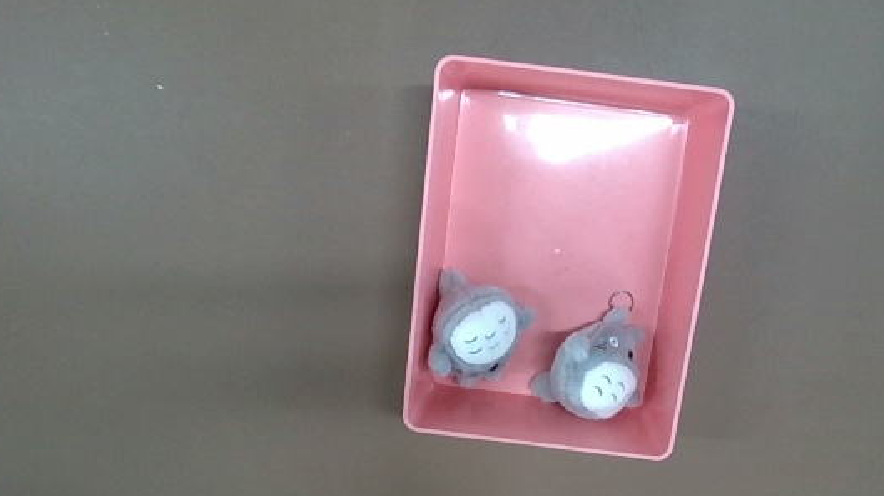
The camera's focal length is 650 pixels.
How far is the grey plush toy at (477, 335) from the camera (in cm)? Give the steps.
Actual size ~ 7.8 cm
Opposite edges: (435, 318), (513, 350)
Size in the image = sqrt((513 - 435)**2 + (350 - 318)**2) = 84 px
Distance from the camera = focal length * actual size / size in the image = 650 * 7.8 / 84 = 60.4 cm
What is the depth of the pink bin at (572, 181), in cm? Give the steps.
Actual size ~ 32.7 cm
Opposite edges: (540, 445), (586, 74)
Size in the image = sqrt((586 - 540)**2 + (445 - 74)**2) = 374 px
Distance from the camera = focal length * actual size / size in the image = 650 * 32.7 / 374 = 56.8 cm
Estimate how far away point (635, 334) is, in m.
0.635
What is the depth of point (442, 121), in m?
0.556
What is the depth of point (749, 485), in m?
0.686
